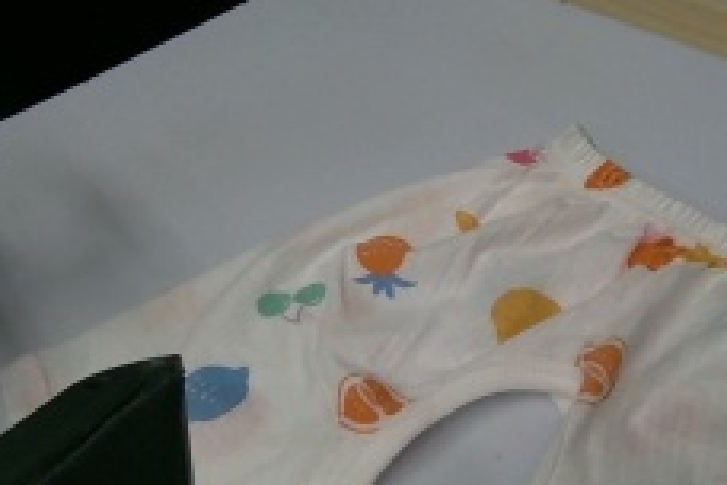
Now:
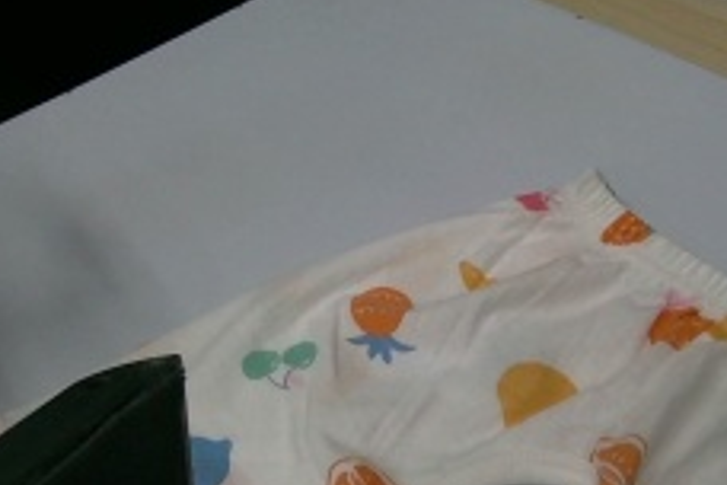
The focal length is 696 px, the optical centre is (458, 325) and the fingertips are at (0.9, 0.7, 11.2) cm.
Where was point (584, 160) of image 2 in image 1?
[569, 120]
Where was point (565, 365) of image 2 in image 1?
[552, 289]
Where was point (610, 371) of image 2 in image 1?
[593, 292]
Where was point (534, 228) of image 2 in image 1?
[523, 179]
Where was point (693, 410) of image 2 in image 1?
[668, 320]
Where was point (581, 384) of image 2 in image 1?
[567, 304]
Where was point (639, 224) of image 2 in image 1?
[618, 171]
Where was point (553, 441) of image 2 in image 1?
[542, 352]
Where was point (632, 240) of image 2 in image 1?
[613, 185]
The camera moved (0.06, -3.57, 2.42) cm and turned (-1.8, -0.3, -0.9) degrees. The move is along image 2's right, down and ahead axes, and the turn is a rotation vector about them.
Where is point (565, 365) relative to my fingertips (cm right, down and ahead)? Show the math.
Match in image 1: (552, 289)
Lens distortion: small
Without the rotation = (552, 289) rotated by (1.8, 0.3, 0.9) degrees = (557, 269)
Parallax in y = 269 - 365 = -96 px
Pixels from centre = 269 - 325 = -56 px
Depth = (focal length * move down - pixels from centre * move ahead) / parallax = (696 * (-3.57) - (-56) * 2.42) / (-96) = (-2484.72 - (-135.52)) / (-96) = -2349.2 / (-96) = 24.5 cm
Right of the camera = (x - centre x) * depth / focal length = (565 - 458) * 24.5 / 696 = 3.8 cm
Down from the camera = (y - centre y) * depth / focal length = (365 - 325) * 24.5 / 696 = 1.4 cm
From the fingertips = (right, down, depth) - fingertips = (3.8, 1.4, 24.5) - (0.9, 0.7, 11.2) = (2.9, 0.7, 13.3) cm
Is that point where the fingertips would close? no
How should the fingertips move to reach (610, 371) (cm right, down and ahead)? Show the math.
Match in image 1: (593, 292)
Lens distortion: small
Without the rotation = (593, 292) rotated by (1.8, 0.3, 0.9) degrees = (598, 272)
Parallax in y = 272 - 371 = -99 px
Pixels from centre = 272 - 325 = -53 px
Depth = (focal length * move down - pixels from centre * move ahead) / parallax = (696 * (-3.57) - (-53) * 2.42) / (-99) = (-2484.72 - (-128.26)) / (-99) = -2356.46 / (-99) = 23.8 cm
Right of the camera = (x - centre x) * depth / focal length = (610 - 458) * 23.8 / 696 = 5.2 cm
Down from the camera = (y - centre y) * depth / focal length = (371 - 325) * 23.8 / 696 = 1.6 cm
From the fingertips = (right, down, depth) - fingertips = (5.2, 1.6, 23.8) - (0.9, 0.7, 11.2) = (4.3, 0.9, 12.6) cm
Is that point where the fingertips would close? no
